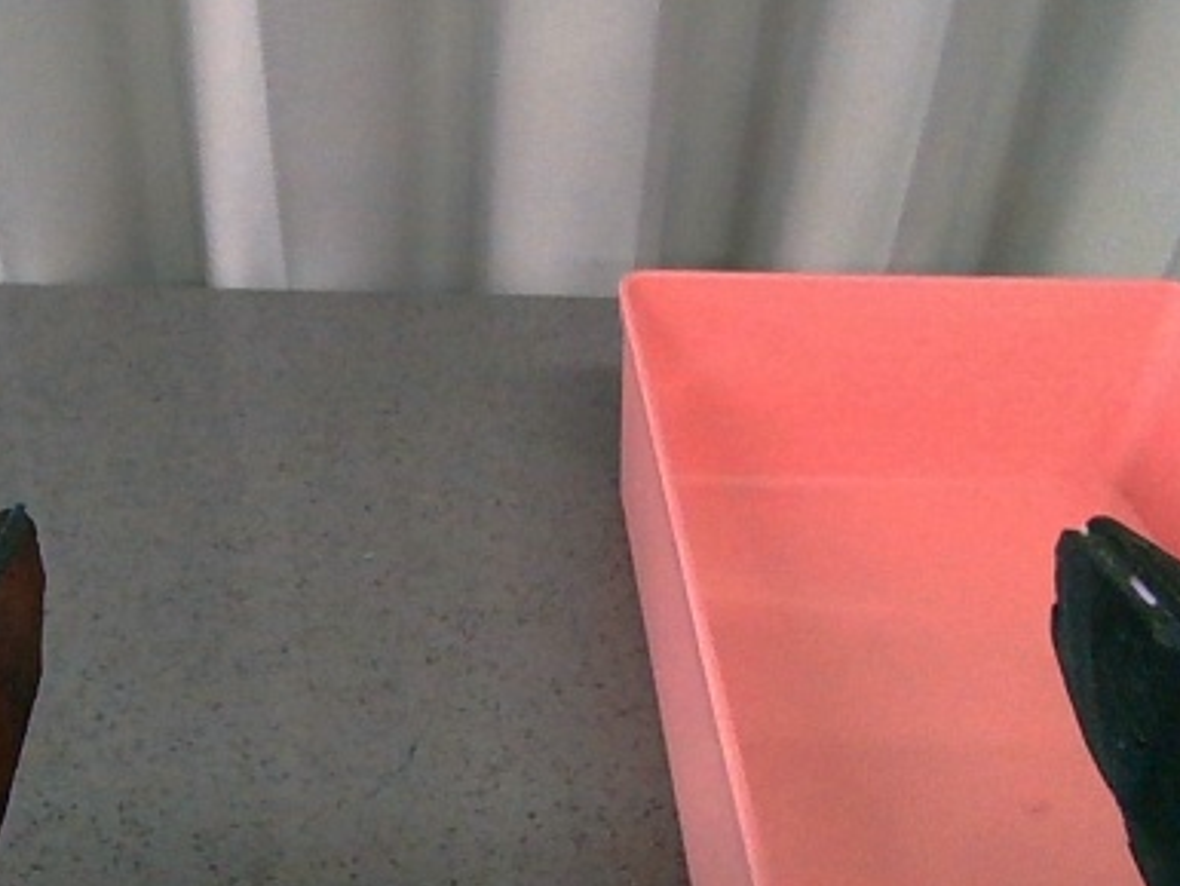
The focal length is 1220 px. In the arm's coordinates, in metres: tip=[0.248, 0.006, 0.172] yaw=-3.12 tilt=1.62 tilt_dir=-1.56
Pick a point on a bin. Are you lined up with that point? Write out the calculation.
Bin: pixel (890, 599)
Spot straight below the gripper: below the image
Error right in the image: about 0.178 m
Error up in the image: about 0.302 m
Image right, in the arm's axes = (cos(yaw), sin(yaw)) = (cos(-3.12), sin(-3.12)) = (-1.000, -0.022)
Image up, in the arm's axes = (-sin(yaw), cos(yaw)) = (0.022, -1.000)
Move = error right * image right + error up * image up = 0.178 * (-1.000, -0.022) + 0.302 * (0.022, -1.000) = (-0.171, -0.306) m
New position = tip + move = (0.248, 0.006) + (-0.171, -0.306) = (0.077, -0.300) m
Distance to move = sqrt((-0.171)^2 + (-0.306)^2) = 0.351 m
Lined up (within 0.02 m)? 0.351 >= 0.02, so no
